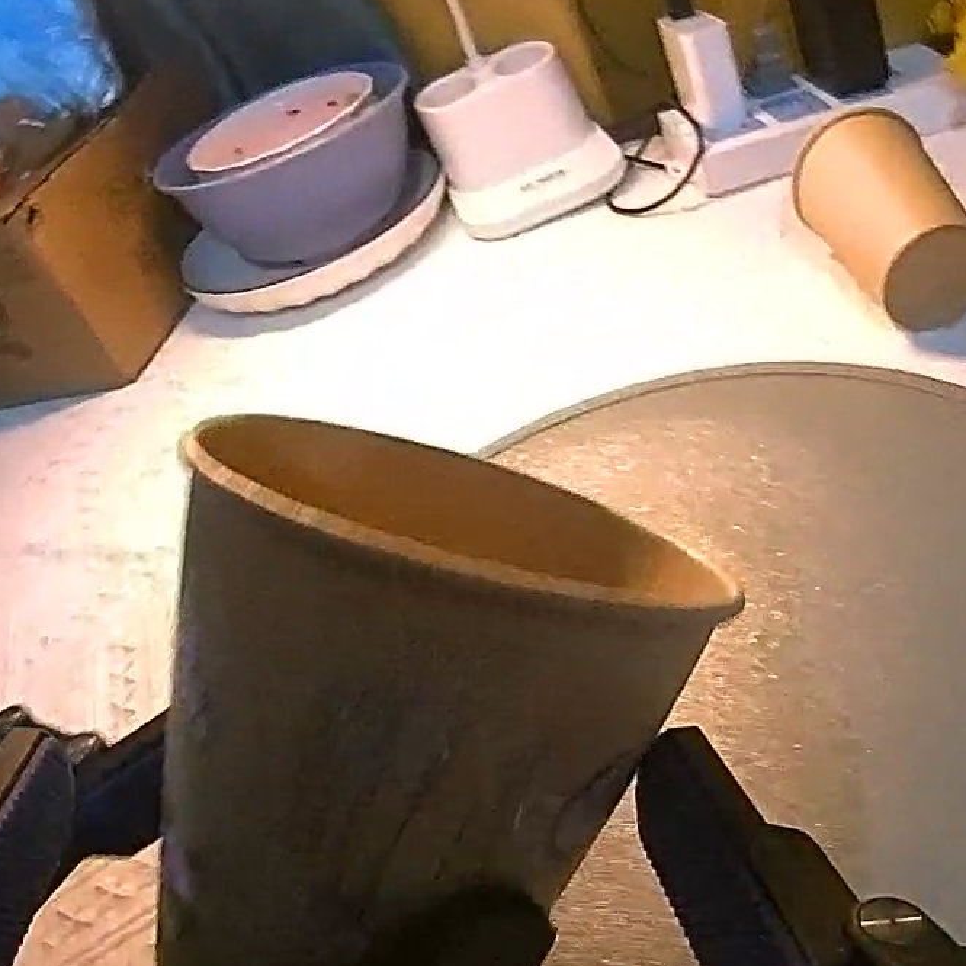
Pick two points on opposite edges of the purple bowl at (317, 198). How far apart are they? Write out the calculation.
Physical size ~ 13.3 cm
Edge pixels: (196, 220), (407, 137)
Apparent size = sqrt((407 - 196)**2 + (220 - 137)**2) = 227 px
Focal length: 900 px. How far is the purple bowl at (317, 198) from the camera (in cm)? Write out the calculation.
Distance from the camera = focal length * physical size / apparent size = 900 * 13.3 / 227 = 52.7 cm
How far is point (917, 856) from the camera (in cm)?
18.0
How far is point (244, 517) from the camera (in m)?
0.088
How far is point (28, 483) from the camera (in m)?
0.509
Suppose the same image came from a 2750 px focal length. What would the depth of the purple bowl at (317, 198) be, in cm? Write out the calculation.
Distance from the camera = focal length * physical size / apparent size = 2750 * 13.3 / 227 = 161.1 cm
